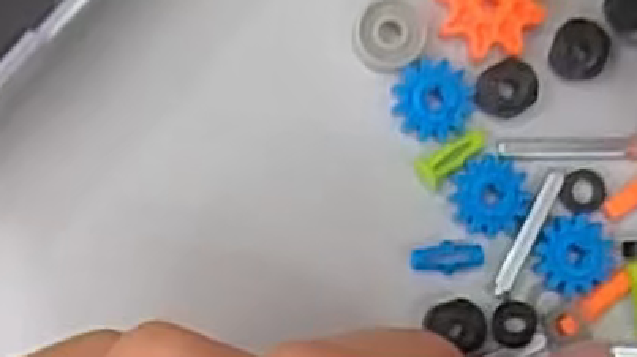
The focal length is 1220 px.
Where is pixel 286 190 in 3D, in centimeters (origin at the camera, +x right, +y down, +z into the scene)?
(-0.5, 0.2, 20.9)

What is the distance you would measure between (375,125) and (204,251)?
3.6 cm

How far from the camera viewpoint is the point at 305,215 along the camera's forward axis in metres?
0.209

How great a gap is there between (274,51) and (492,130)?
0.130ft

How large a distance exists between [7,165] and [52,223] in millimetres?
12

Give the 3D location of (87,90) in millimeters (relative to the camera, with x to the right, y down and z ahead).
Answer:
(-38, -14, 205)

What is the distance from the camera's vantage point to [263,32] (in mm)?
210

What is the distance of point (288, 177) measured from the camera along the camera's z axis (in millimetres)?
209

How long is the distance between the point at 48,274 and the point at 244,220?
0.033 m

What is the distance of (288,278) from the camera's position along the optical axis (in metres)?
0.207

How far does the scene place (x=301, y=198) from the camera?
0.685ft

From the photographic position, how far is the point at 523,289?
0.211 meters

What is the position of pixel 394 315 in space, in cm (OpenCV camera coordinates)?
(1.3, 2.3, 20.7)

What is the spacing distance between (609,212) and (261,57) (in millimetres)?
66

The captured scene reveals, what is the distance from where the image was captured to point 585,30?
0.210 meters

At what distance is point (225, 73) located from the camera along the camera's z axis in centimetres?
20.9

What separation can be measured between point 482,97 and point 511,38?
1.1cm

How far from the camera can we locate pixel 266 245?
20.8 cm
